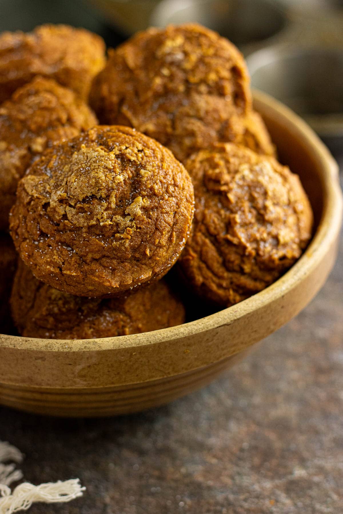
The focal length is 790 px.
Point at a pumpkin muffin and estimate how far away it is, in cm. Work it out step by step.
Location: (103, 212)
Edges: (16, 248), (189, 177)
Span in pixels = sqrt((189 - 16)**2 + (248 - 177)**2) = 187 px
Physical span ~ 7.0 cm
Depth = focal length * physical span / span in pixels = 790 * 7.0 / 187 = 29.6 cm
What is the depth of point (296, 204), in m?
0.349
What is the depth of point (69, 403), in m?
0.326
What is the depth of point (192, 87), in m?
0.350
